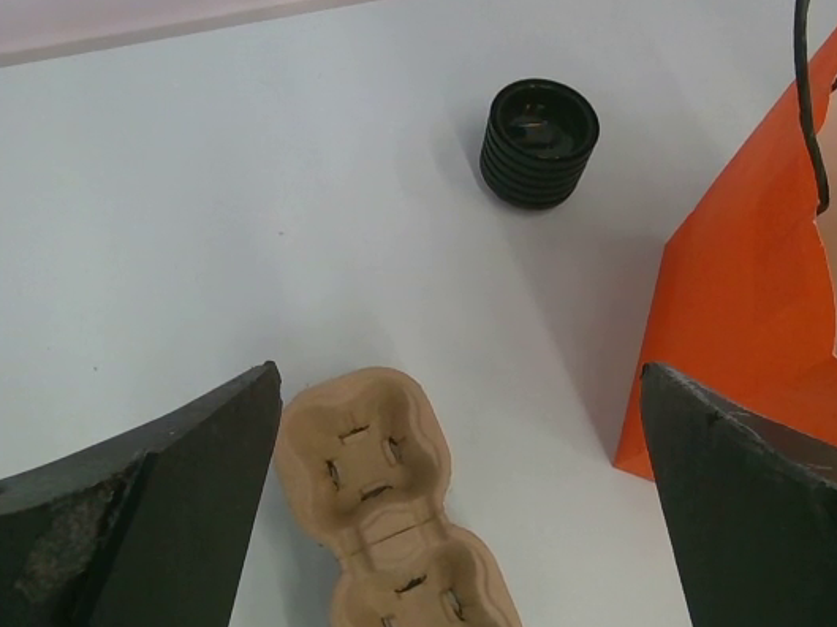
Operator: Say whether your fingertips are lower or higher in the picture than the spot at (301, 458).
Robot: Higher.
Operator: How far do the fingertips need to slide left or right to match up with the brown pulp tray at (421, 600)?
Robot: Left: 2.6 cm.
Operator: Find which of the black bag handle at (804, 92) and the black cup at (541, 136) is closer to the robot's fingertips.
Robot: The black bag handle.
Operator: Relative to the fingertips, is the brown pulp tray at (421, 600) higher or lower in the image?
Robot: Lower.
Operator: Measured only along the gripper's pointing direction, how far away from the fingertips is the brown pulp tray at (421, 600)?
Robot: 2.4 cm.
